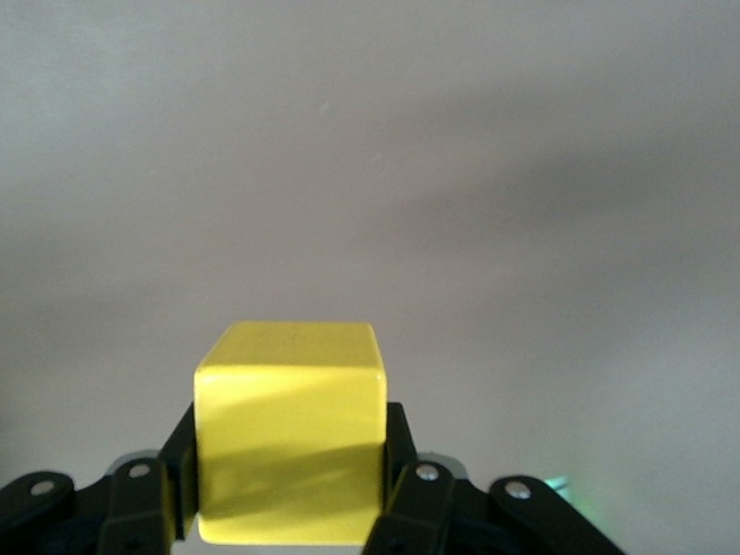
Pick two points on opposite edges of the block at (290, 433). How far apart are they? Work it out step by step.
Physical size ~ 5.1 cm
Endpoints: (196, 433), (385, 433)
Apparent size = 385 - 196 = 189 px
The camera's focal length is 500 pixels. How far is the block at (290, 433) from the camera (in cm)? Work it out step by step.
Depth = focal length * physical size / apparent size = 500 * 5.1 / 189 = 13.5 cm
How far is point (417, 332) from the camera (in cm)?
54.2
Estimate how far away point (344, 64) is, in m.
0.438
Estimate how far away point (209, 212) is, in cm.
48.3
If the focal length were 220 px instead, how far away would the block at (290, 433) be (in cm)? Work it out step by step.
Depth = focal length * physical size / apparent size = 220 * 5.1 / 189 = 5.9 cm
